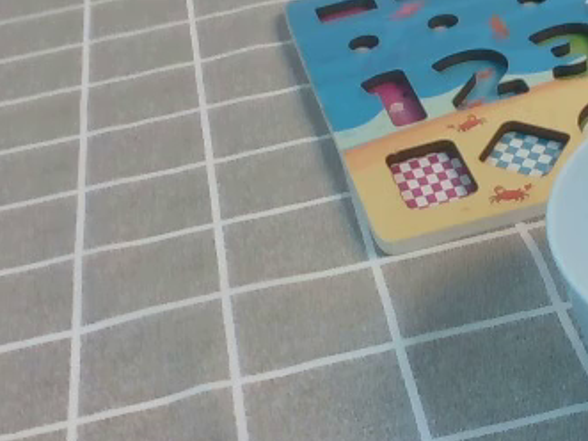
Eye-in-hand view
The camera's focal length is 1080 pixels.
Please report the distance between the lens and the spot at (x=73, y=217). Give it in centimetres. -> About 39 cm from the camera.
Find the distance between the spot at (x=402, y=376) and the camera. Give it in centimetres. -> Maybe 30 cm.
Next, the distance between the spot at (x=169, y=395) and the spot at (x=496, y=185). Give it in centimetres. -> I'd say 13 cm.
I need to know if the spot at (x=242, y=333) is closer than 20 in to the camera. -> yes
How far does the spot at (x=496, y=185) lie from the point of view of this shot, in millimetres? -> 352 mm or so.
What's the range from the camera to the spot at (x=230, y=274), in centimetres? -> Looks like 35 cm.
